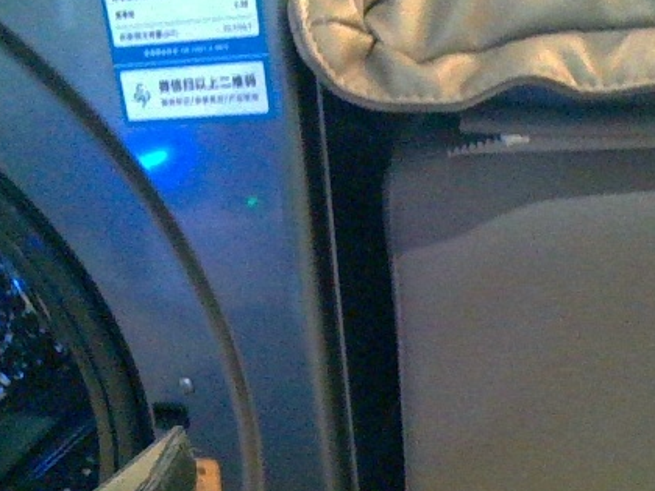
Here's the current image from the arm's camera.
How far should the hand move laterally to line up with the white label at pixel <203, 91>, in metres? Left: 0.082 metres
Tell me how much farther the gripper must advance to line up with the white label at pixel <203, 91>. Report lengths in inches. Roughly 7.3 inches
